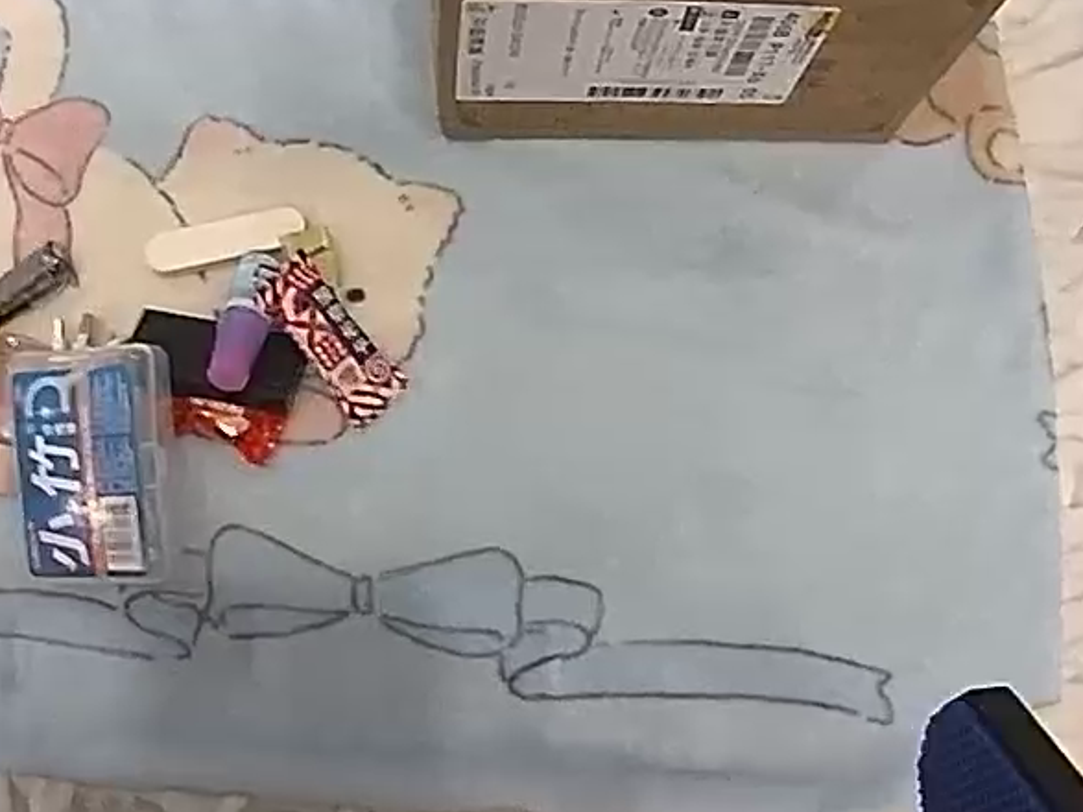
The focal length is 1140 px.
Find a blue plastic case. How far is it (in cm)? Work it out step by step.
Location: (89, 473)
Edge pixels: (86, 353), (86, 578)
Size in the image = 578 - 353 = 225 px
Real size ≈ 8.0 cm
Depth = focal length · real size / size in the image = 1140 · 8.0 / 225 = 40.5 cm
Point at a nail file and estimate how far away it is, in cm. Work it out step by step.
Location: (227, 242)
Edge pixels: (144, 256), (307, 225)
Size in the image = √((307 - 144)² + (256 - 225)²) = 166 px
Real size ≈ 6.6 cm
Depth = focal length · real size / size in the image = 1140 · 6.6 / 166 = 45.3 cm
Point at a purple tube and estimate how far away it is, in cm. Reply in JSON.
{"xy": [240, 344], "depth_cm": 40.7}
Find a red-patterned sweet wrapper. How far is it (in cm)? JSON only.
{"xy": [329, 334], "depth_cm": 41.6}
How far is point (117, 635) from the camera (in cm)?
40.5
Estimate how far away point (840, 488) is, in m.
0.419
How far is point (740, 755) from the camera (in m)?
0.393
